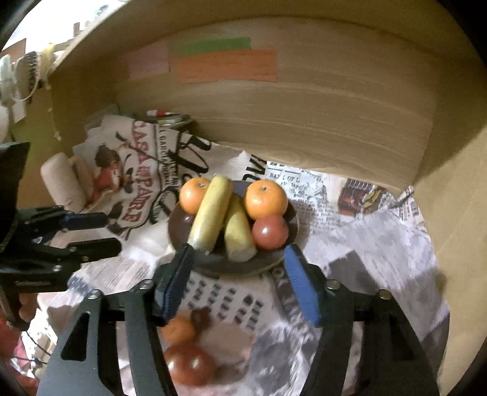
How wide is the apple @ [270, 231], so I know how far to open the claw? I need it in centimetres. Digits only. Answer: 4.6
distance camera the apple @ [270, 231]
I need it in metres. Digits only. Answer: 0.227
